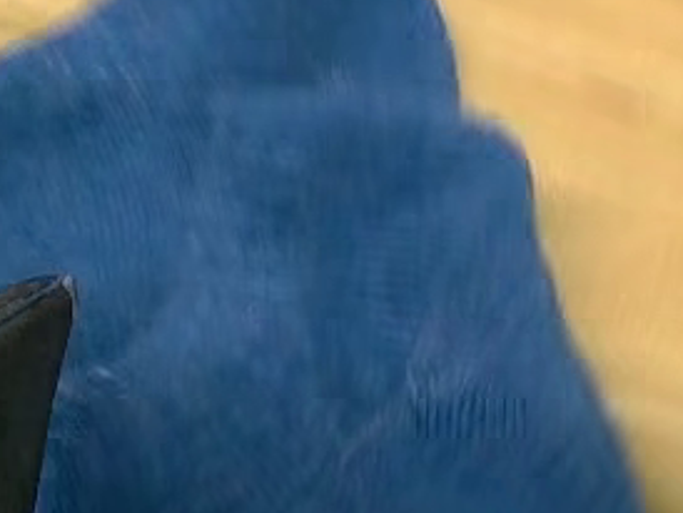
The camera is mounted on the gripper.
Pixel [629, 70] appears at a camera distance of 17cm.
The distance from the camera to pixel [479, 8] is 17cm.
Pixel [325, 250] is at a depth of 14cm.
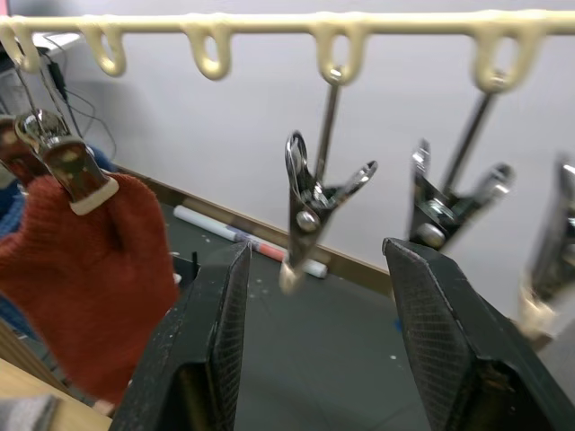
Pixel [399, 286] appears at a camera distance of 10cm.
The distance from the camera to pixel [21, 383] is 28cm.
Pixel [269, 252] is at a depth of 116cm.
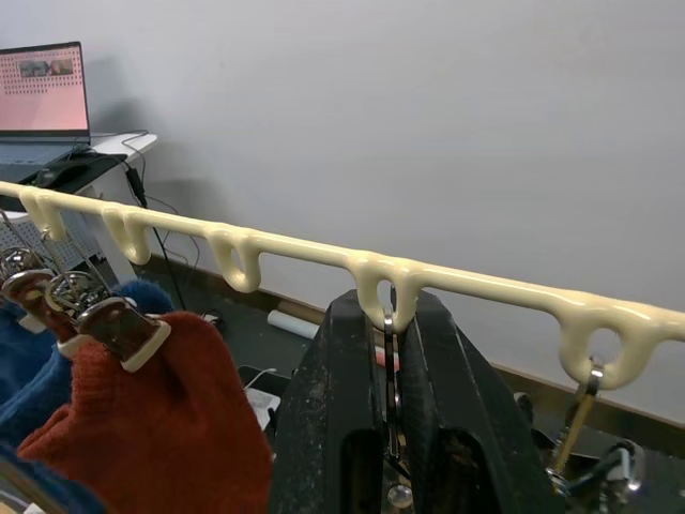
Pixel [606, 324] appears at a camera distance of 7cm.
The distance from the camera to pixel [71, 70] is 92cm.
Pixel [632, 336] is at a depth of 7cm.
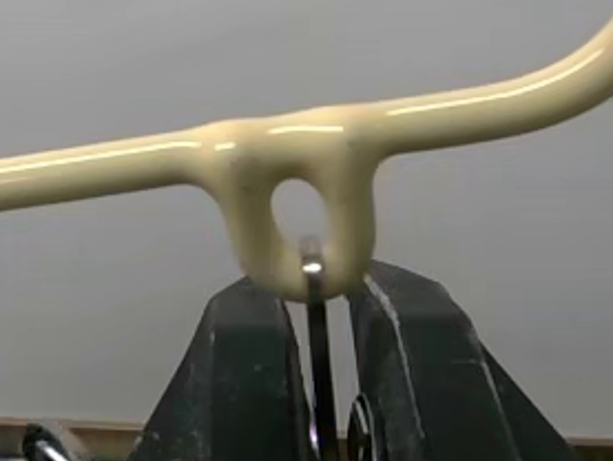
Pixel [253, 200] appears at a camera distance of 8cm.
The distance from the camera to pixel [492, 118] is 8cm.
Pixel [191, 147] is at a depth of 8cm.
